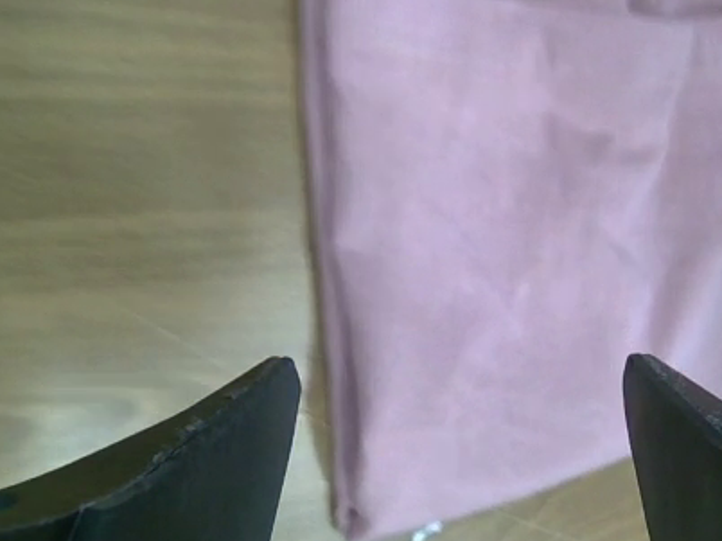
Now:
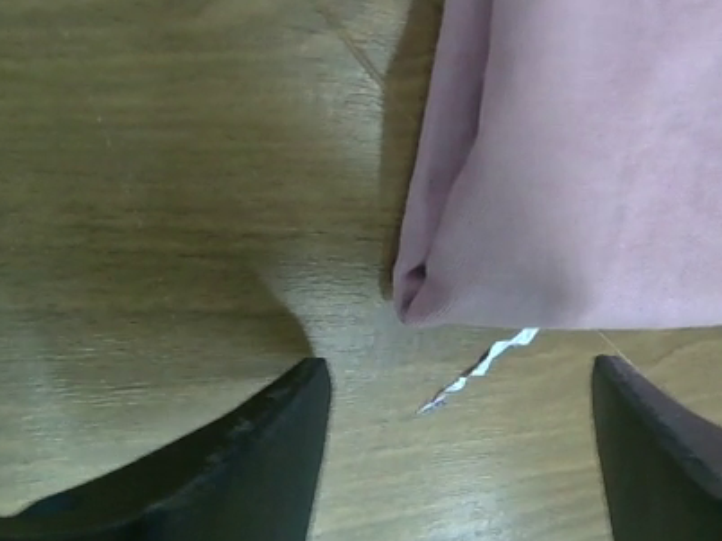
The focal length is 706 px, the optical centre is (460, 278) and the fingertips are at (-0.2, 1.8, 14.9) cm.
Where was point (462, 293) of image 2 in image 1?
[378, 519]
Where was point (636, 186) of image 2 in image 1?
[467, 426]
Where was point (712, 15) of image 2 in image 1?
[485, 316]
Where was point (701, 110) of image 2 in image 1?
[495, 367]
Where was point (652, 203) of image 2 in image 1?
[481, 432]
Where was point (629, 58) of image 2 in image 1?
[440, 359]
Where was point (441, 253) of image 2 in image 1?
[360, 500]
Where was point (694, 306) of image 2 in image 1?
[532, 480]
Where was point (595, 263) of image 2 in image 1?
[455, 478]
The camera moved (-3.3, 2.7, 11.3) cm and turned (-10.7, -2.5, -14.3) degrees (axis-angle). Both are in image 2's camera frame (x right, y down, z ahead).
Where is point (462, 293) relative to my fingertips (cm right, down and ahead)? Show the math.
Same point in image 1: (378, 519)
Lens distortion: small
Without the rotation = (378, 519) rotated by (10.7, 2.5, 14.3) degrees = (373, 357)
Shift in x = 373 - 462 = -89 px
Pixels from centre = 373 - 460 = -87 px
Depth = (focal length · move right - pixels from centre · move ahead) / shift = (706 · (-3.3) - (-87) · 11.3) / (-89) = (-2329.8 - (-983.1)) / (-89) = -1346.7 / (-89) = 15.1 cm
Right of the camera = (x - centre x) · depth / focal length = (462 - 460) · 15.1 / 706 = 0.0 cm
Down from the camera = (y - centre y) · depth / focal length = (293 - 278) · 15.1 / 706 = 0.3 cm
From the fingertips = (right, down, depth) - fingertips = (0.0, 0.3, 15.1) - (-0.2, 1.8, 14.9) = (0.2, -1.5, 0.2) cm
Would closing now pinch that exact spot? maybe
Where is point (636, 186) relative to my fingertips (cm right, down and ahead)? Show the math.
Same point in image 1: (467, 426)
Lens distortion: small
Without the rotation = (467, 426) rotated by (10.7, 2.5, 14.3) degrees = (477, 294)
Shift in x = 477 - 636 = -159 px
Pixels from centre = 477 - 460 = 17 px
Depth = (focal length · move right - pixels from centre · move ahead) / shift = (706 · (-3.3) - 17 · 11.3) / (-159) = (-2329.8 - 192.1) / (-159) = -2521.9 / (-159) = 15.9 cm
Right of the camera = (x - centre x) · depth / focal length = (636 - 460) · 15.9 / 706 = 4.0 cm
Down from the camera = (y - centre y) · depth / focal length = (186 - 278) · 15.9 / 706 = -2.1 cm
From the fingertips = (right, down, depth) - fingertips = (4.0, -2.1, 15.9) - (-0.2, 1.8, 14.9) = (4.2, -3.9, 1.0) cm
Would closing now pinch that exact spot? no
